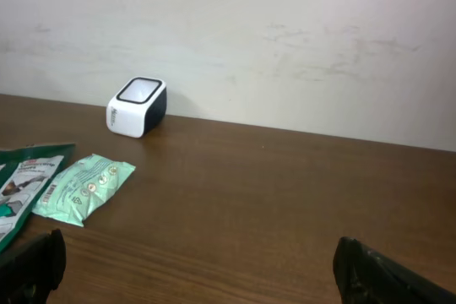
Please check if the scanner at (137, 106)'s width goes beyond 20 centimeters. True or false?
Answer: False
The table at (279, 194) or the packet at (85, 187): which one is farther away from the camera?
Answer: The table
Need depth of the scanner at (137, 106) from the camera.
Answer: About 52.5 centimeters
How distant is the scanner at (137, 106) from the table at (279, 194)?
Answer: About 30.3 centimeters
